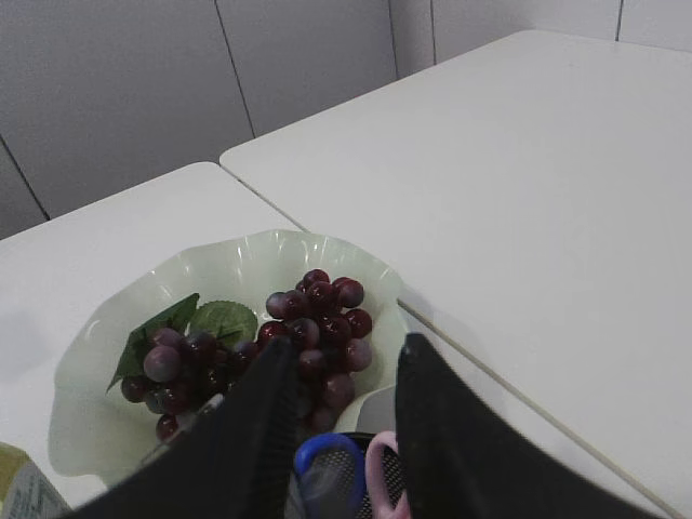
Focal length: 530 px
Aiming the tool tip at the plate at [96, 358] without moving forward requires 6.1 inches left and 5.5 inches down.
